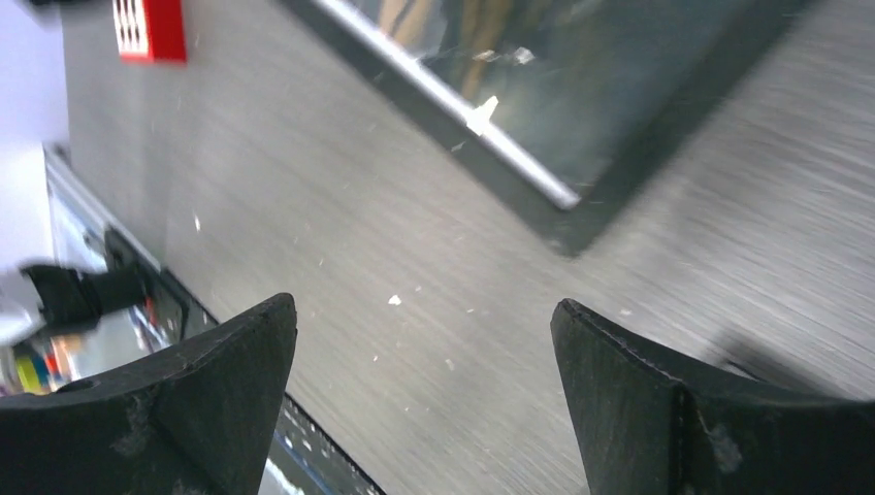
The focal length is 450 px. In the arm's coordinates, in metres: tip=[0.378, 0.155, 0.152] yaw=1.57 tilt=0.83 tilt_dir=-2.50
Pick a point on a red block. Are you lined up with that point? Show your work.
Red block: at (150, 29)
Going straight down, the gripper lands at: (555, 237)
Gap right in the picture ≈ -0.374 m
Gap up in the picture ≈ 0.155 m
Picture right, in the arm's axes = (cos(yaw), sin(yaw)) = (cos(1.57), sin(1.57)) = (0.001, 1.000)
Picture up, in the arm's axes = (-sin(yaw), cos(yaw)) = (-1.000, 0.001)
Move = gap right · picture right + gap up · picture up = -0.374 · (0.001, 1.000) + 0.155 · (-1.000, 0.001) = (-0.155, -0.374) m
Target = tip + move = (0.378, 0.155) + (-0.155, -0.374) = (0.223, -0.219) m
Length of the move = √((-0.155)² + (-0.374)²) = 0.405 m
Lined up (within 0.02 m)? 0.405 ≥ 0.02, so no
